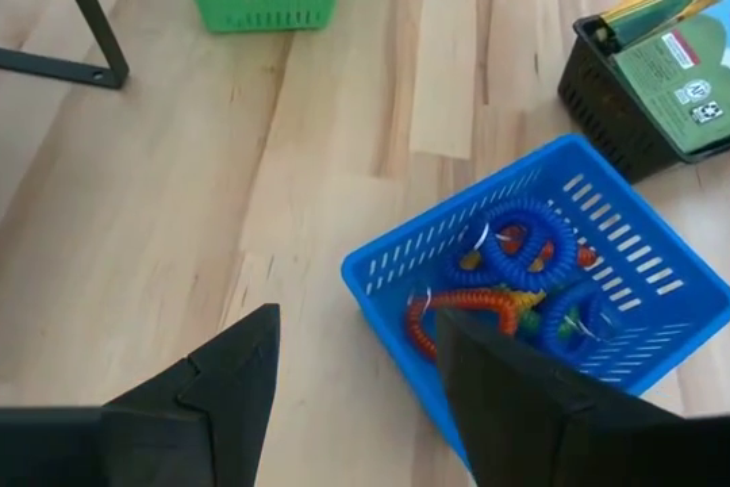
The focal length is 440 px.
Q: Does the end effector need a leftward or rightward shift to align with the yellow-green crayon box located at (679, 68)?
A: Pretty sure it's right.
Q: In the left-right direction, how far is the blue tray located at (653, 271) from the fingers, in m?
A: 0.158 m to the right or so.
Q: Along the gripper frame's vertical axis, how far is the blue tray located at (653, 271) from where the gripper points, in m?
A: The up/down offset of the blue tray located at (653, 271) from the tool axis, in the gripper's frame, is 0.035 m down.
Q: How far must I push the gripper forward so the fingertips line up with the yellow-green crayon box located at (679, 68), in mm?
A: 170 mm or so.
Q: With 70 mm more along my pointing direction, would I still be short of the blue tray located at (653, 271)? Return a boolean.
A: true
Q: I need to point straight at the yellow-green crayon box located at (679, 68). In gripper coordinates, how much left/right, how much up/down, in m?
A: Go 0.189 m to the right and 0.063 m up.
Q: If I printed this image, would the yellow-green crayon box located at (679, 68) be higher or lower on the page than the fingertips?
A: The yellow-green crayon box located at (679, 68) is higher in the image.
